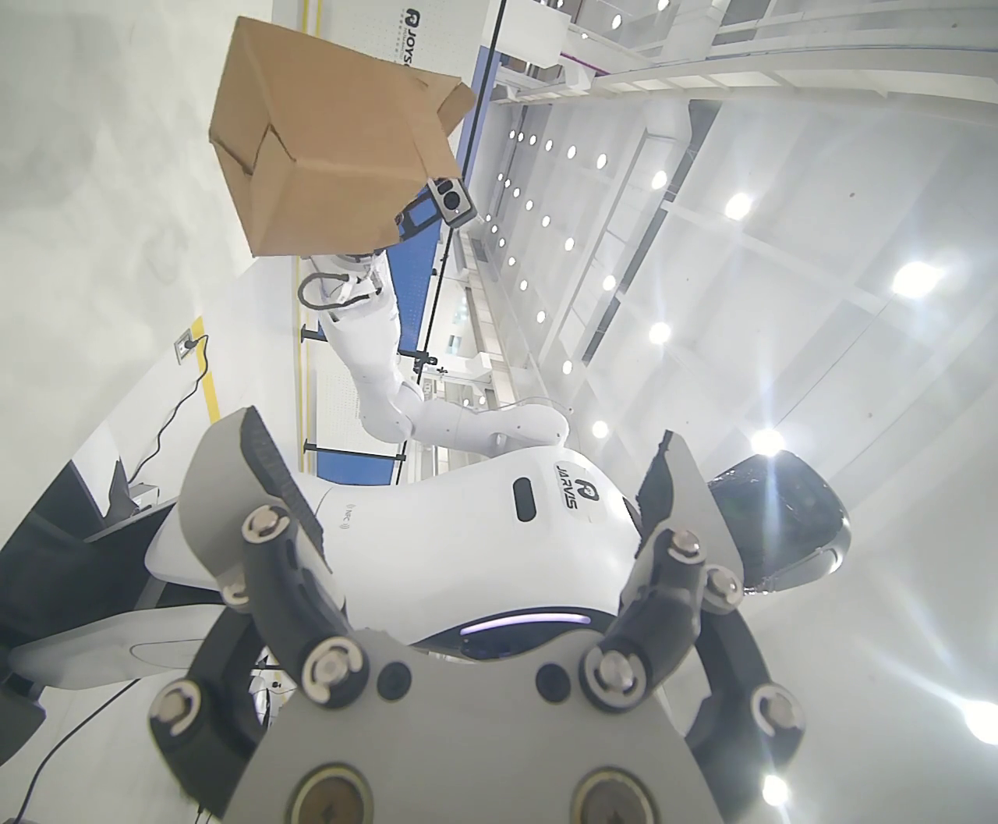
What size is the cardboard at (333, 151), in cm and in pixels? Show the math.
Physical size ~ 10.9 cm
Opposite edges: (307, 254), (359, 53)
Size in the image = sqrt((359 - 307)**2 + (254 - 53)**2) = 208 px
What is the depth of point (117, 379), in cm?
34.7
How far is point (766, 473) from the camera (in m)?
0.490
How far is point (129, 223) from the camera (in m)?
0.319
